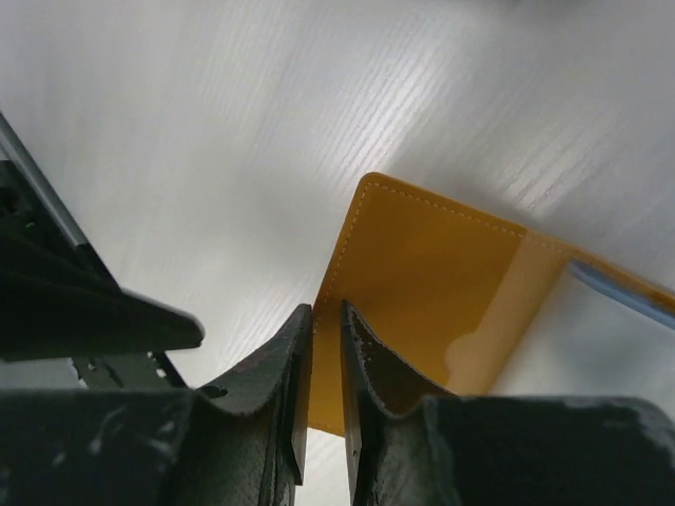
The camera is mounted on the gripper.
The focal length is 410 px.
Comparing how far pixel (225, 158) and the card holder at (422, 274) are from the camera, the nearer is the card holder at (422, 274).
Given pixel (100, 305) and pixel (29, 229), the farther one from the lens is pixel (29, 229).
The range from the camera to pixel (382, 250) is 142 millimetres.
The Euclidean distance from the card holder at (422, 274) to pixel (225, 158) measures 144 millimetres.
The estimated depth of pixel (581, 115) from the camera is 132 millimetres.
